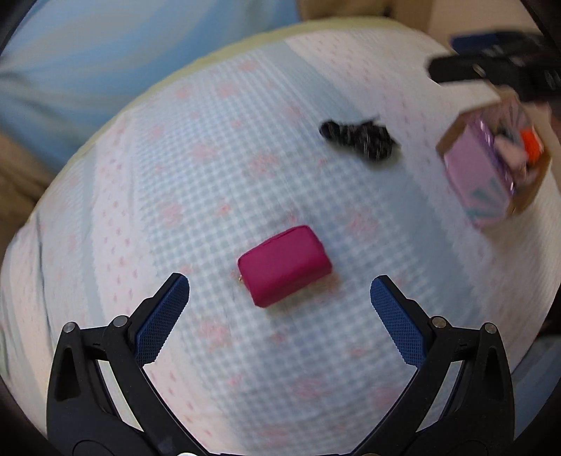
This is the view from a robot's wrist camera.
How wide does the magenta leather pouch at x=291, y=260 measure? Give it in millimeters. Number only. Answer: 68
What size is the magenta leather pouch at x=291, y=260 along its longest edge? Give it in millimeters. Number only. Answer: 100
